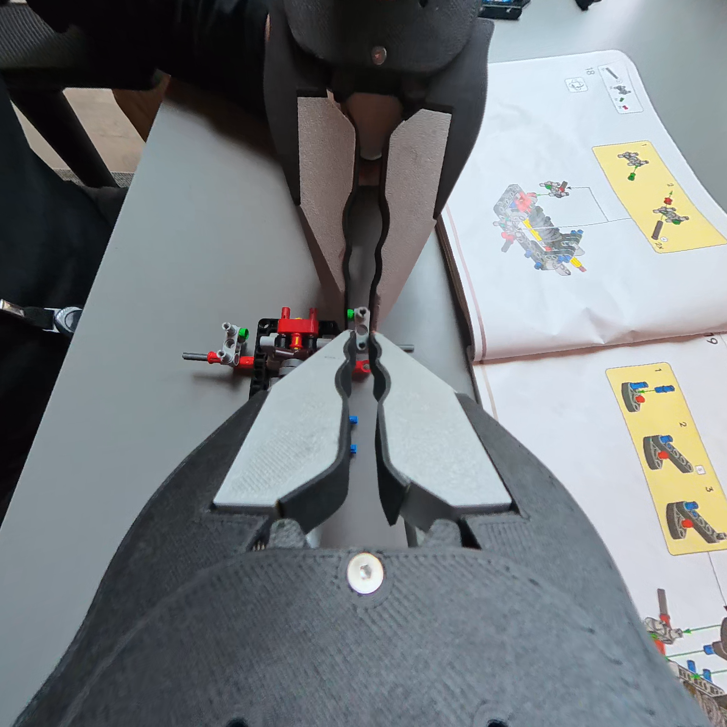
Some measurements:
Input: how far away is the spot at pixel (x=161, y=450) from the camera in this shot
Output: 7.0 in
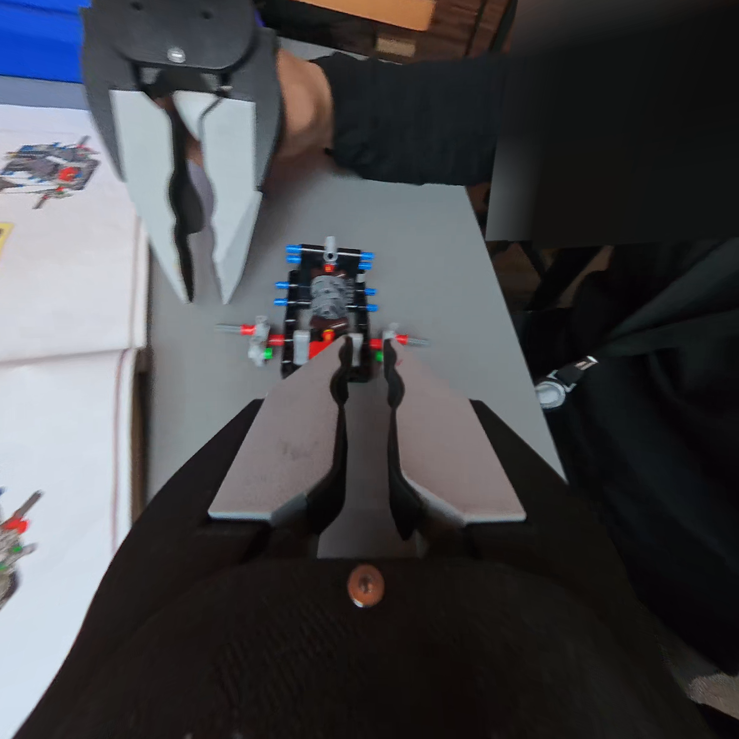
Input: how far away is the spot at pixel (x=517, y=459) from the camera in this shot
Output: 3.0 in
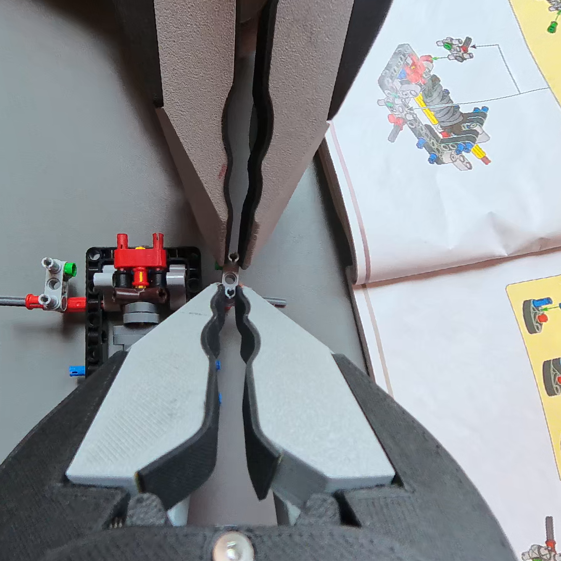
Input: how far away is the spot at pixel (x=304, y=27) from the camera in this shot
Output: 4.7 in
